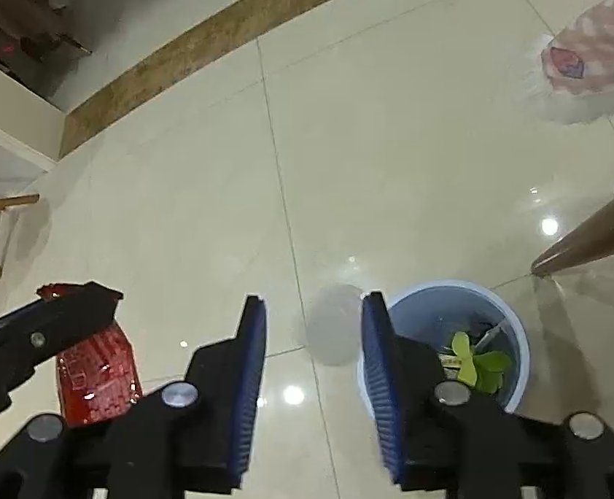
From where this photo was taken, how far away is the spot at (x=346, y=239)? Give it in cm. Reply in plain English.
The depth of the spot at (x=346, y=239) is 100.7 centimeters.

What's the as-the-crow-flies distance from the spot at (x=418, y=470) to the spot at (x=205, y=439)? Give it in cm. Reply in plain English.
distance from the spot at (x=418, y=470) to the spot at (x=205, y=439) is roughly 3.8 centimeters

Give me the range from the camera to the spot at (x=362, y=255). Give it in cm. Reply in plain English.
The distance between the lens and the spot at (x=362, y=255) is 98.1 centimeters.

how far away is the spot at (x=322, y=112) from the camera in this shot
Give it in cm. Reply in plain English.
From the lens, the spot at (x=322, y=112) is about 114.2 centimeters away.

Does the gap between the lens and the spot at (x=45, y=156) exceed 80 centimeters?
yes

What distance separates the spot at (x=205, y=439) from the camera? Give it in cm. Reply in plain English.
The spot at (x=205, y=439) lies at roughly 7.5 centimeters from the camera.

